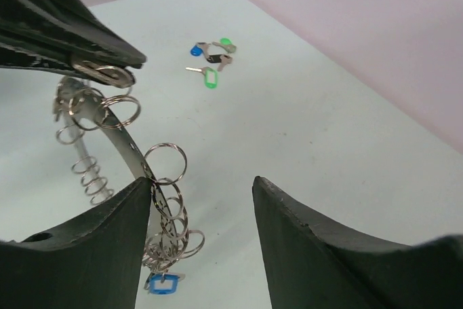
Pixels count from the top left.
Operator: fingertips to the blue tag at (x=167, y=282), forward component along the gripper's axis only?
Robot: 1.2 cm
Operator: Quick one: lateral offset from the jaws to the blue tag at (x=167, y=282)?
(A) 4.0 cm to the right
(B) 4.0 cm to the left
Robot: (B) 4.0 cm to the left
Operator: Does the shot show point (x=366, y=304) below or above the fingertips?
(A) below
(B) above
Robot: (A) below
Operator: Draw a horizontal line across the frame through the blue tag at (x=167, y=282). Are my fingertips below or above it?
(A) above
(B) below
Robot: (A) above
